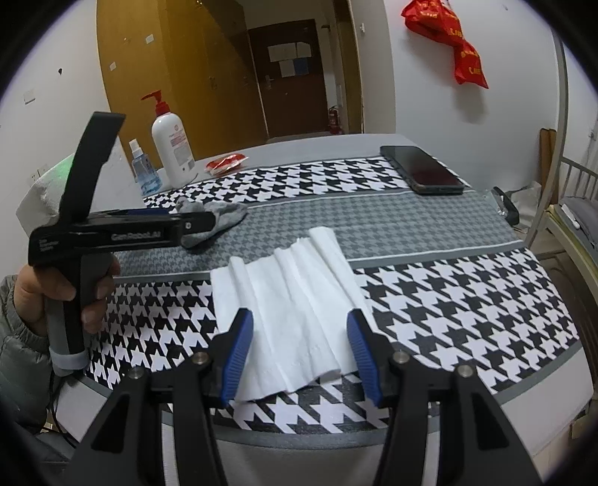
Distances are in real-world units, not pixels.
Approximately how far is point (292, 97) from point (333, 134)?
0.93m

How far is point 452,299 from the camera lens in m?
0.14

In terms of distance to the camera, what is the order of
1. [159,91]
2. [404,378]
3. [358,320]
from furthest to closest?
[159,91] > [358,320] > [404,378]

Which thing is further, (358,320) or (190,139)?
(190,139)

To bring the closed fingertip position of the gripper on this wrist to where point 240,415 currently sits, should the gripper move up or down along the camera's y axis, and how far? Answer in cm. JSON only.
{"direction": "down", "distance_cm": 5.5}

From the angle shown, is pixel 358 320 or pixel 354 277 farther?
pixel 354 277

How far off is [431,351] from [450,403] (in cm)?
6.7

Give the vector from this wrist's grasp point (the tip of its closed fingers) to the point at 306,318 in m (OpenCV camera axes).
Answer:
(0.003, 0.002, 0.007)

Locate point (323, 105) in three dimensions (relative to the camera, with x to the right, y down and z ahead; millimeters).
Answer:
(393, -2400, 3112)

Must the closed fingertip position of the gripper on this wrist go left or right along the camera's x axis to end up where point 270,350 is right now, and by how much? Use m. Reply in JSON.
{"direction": "left", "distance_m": 0.018}

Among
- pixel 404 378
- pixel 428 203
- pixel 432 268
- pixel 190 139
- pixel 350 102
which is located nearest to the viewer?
pixel 404 378

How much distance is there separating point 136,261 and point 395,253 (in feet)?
0.93

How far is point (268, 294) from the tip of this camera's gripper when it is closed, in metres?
0.04

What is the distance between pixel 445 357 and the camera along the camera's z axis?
4.26 inches

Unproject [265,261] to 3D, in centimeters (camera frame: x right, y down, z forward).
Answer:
(-2.8, 0.6, 18.8)

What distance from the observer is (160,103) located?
28.5 centimetres

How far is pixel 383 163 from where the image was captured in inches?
12.62

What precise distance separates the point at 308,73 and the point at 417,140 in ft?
9.12

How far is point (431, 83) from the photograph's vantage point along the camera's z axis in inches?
32.61

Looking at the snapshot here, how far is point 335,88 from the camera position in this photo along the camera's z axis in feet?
9.51

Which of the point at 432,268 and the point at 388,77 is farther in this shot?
the point at 388,77

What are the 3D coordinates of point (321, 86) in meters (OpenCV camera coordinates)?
(0.349, -2.639, 2.896)

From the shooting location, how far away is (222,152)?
178.9 cm

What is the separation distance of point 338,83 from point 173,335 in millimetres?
3515

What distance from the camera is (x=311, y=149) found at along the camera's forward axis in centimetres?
41.0

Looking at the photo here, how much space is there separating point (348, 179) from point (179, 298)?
246mm

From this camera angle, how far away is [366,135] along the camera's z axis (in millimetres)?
446
